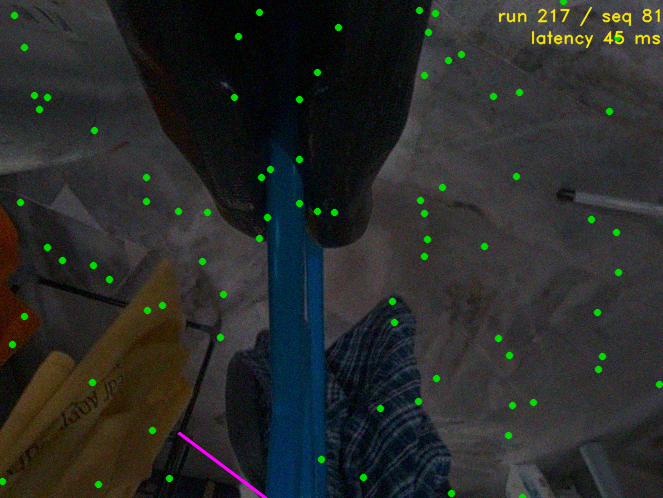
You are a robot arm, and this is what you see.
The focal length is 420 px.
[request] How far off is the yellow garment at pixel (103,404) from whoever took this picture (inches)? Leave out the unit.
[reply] 23.3
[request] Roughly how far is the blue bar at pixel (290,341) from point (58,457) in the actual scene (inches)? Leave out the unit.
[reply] 23.2
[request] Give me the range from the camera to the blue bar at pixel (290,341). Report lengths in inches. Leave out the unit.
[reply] 3.1
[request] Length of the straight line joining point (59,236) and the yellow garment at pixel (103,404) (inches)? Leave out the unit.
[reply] 26.4
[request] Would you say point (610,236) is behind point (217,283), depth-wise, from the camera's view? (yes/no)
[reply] No
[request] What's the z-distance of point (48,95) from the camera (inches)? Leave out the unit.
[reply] 10.1
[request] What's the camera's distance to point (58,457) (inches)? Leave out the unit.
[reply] 20.3
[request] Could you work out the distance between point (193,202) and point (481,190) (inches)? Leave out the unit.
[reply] 25.2
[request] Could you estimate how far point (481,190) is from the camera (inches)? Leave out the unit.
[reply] 35.2
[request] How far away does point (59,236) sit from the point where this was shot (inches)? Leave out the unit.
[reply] 42.8
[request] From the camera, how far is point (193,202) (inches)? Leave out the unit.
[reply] 38.4
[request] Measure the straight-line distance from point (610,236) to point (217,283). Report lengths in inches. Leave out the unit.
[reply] 37.8
